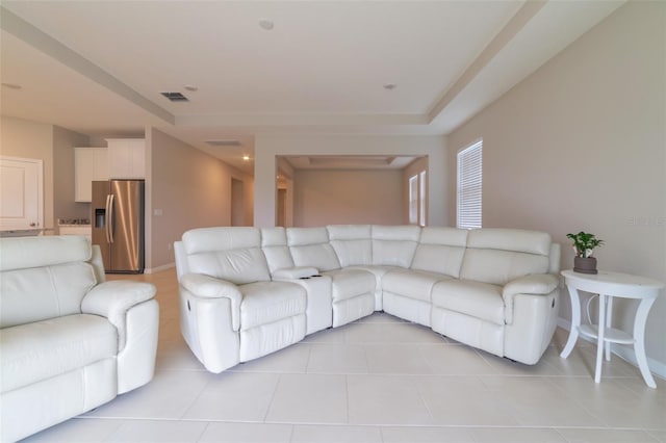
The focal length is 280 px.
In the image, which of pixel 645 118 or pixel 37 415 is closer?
pixel 37 415

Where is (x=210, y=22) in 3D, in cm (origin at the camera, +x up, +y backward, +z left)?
(181, -253, 111)

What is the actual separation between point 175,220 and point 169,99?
2564 millimetres

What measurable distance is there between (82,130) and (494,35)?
6.80 m

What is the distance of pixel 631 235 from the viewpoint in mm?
2111

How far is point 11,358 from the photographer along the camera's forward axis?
4.09 ft

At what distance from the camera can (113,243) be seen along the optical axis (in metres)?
4.94

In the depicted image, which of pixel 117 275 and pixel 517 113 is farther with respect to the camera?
pixel 117 275

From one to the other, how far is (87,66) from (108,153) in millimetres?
2450

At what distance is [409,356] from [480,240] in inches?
57.3

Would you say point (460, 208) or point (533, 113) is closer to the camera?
point (533, 113)

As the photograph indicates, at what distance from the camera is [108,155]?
204 inches

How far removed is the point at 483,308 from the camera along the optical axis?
219 cm

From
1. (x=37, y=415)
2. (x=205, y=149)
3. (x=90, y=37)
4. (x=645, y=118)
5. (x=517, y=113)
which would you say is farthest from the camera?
(x=205, y=149)

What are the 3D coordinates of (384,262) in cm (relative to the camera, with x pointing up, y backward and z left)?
(-53, -356, -66)

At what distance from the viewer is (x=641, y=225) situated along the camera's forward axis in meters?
2.04

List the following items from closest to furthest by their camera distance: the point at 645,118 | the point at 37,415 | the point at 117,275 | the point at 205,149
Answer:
the point at 37,415 < the point at 645,118 < the point at 117,275 < the point at 205,149

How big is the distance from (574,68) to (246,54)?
323cm

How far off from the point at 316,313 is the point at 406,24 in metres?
2.76

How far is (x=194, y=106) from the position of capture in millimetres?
4535

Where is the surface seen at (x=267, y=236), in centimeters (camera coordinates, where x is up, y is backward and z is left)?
(-16, -298, 69)

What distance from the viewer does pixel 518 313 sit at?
2010 mm

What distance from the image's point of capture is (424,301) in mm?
2684
